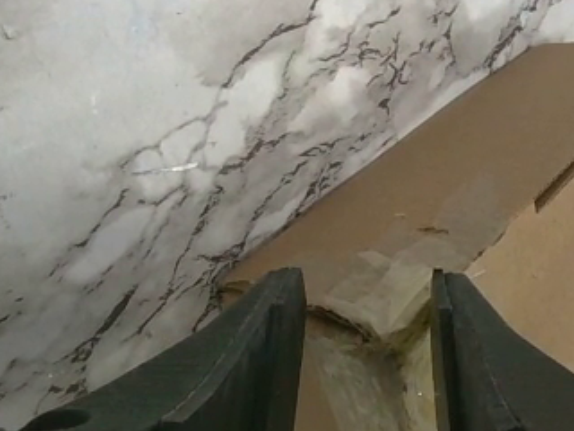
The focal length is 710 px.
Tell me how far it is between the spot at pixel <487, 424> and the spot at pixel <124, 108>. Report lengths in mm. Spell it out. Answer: one hundred twenty millimetres
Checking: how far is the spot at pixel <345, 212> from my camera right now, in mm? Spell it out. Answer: one hundred ninety-seven millimetres
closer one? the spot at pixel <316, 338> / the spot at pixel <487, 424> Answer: the spot at pixel <487, 424>
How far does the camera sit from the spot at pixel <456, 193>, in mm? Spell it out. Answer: one hundred eighty-five millimetres
